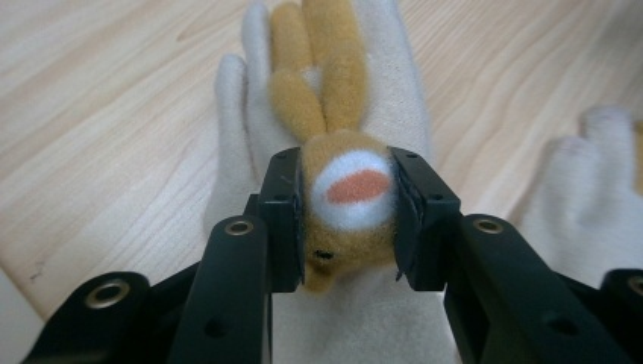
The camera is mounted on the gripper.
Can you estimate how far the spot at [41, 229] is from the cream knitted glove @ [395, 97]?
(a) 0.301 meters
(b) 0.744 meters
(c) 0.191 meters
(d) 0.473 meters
c
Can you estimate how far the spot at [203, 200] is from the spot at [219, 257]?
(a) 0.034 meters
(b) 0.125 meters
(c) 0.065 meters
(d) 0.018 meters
b
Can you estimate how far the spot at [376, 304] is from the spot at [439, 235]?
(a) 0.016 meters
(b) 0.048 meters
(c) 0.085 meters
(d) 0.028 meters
c
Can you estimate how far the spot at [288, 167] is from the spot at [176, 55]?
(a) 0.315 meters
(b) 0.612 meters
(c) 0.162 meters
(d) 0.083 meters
c
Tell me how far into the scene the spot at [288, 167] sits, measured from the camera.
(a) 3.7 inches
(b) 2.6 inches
a
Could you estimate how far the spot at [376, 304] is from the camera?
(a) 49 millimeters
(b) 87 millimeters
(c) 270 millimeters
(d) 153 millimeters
d
